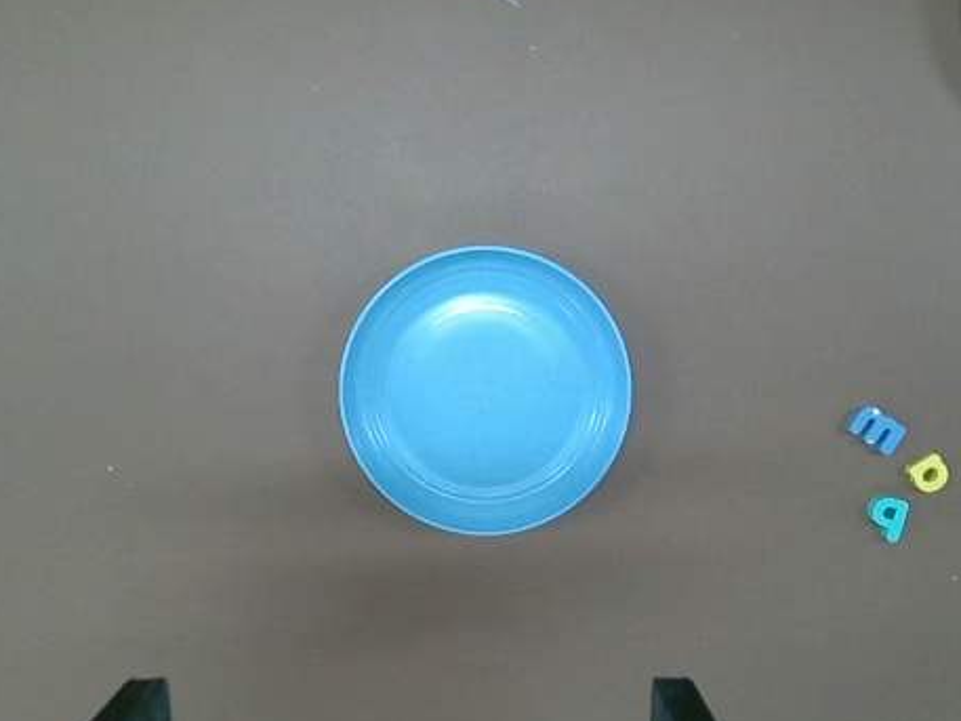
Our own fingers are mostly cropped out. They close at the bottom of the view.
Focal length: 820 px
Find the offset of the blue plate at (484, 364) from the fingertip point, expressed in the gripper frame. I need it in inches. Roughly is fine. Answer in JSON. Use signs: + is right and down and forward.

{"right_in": 1, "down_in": -2, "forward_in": 16}

